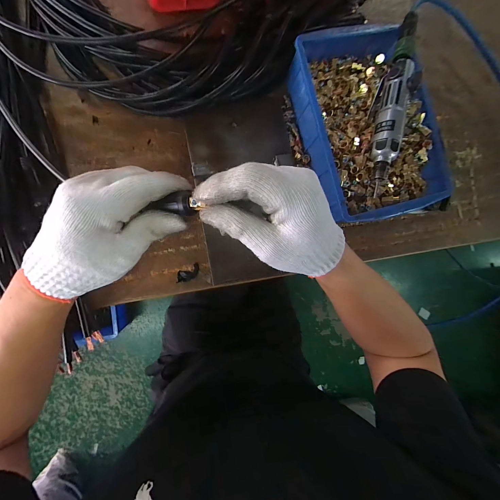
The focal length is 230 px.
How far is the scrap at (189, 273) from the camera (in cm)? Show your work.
Edge pixels: (176, 279), (199, 268)
True size ≈ 4.2 cm
Size in pixels = √((199 − 176)² + (279 − 268)²) = 25 px
Distance from the camera = focal length × true size ÷ size in pixels = 230 × 4.2 ÷ 25 = 38.6 cm
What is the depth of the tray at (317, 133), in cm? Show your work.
Edge pixels: (336, 27), (393, 218)
True size ≈ 34.1 cm
Size in pixels = √((393 − 336)² + (218 − 27)²) = 199 px
Distance from the camera = focal length × true size ÷ size in pixels = 230 × 34.1 ÷ 199 = 39.4 cm
